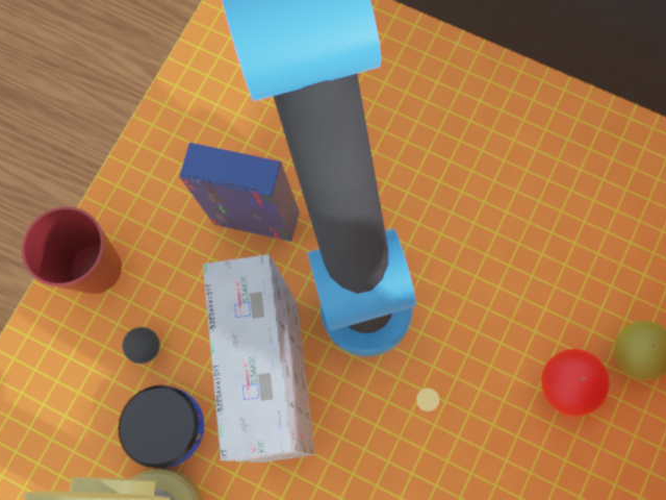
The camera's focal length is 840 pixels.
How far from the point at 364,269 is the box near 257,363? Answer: 4.7 inches
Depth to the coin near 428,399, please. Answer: 35.7 inches
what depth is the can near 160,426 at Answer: 34.9 inches
